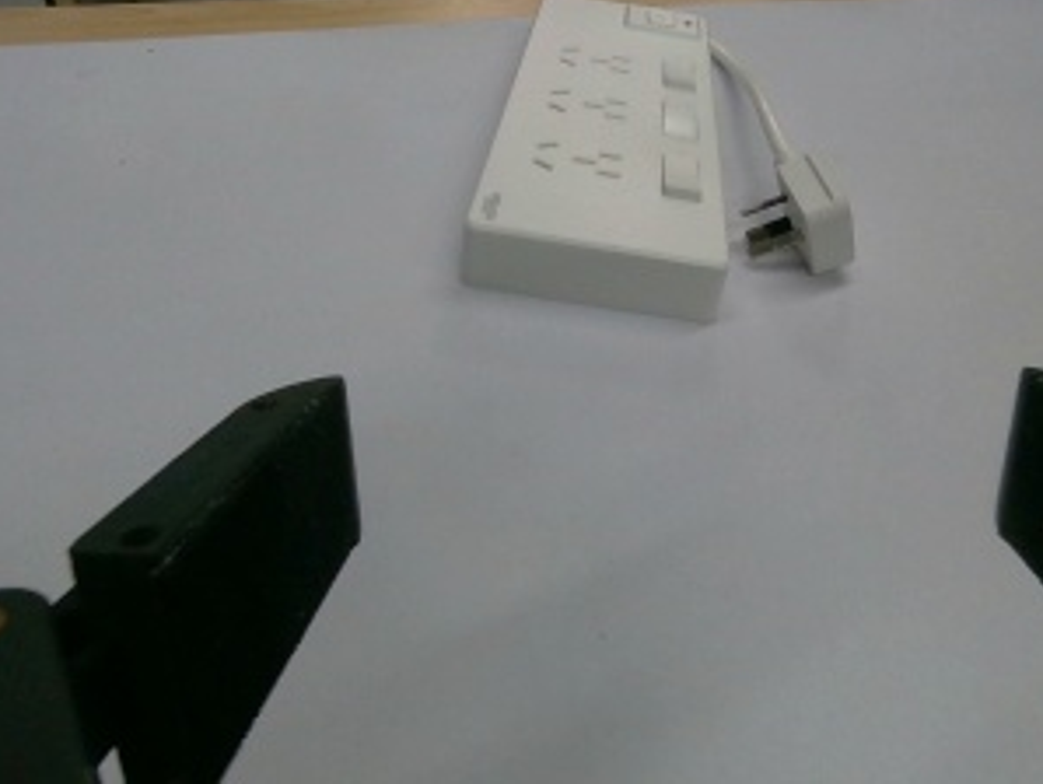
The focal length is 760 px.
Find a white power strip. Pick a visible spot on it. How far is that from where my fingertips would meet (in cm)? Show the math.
Where the fingertips would meet: pixel (664, 414), depth: about 11.4 cm
White power strip: pixel (596, 229), depth: about 24.5 cm
Ahead = object depth - fingertip depth = 24.5 - 11.4 = 13.1 cm
Right of the fingertips: about -1.0 cm
Down from the fingertips: about -5.1 cm
Distance = sqrt(ahead^2 + right^2 + down^2) = sqrt(13.1^2 + (-1.0)^2 + (-5.1)^2) = 14.1 cm
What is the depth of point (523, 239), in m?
0.24
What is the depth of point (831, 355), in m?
0.26
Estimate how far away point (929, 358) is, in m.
0.26
